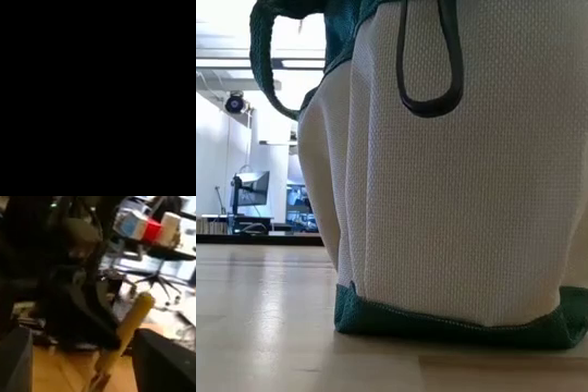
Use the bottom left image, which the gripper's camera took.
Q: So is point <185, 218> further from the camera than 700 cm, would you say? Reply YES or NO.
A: NO
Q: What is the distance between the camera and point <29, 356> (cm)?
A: 9.6 cm
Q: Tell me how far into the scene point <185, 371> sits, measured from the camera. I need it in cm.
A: 8.1 cm
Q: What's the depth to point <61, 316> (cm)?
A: 40.0 cm
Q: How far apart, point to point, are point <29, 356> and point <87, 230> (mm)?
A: 340 mm
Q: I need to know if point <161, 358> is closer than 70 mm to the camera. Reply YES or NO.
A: NO
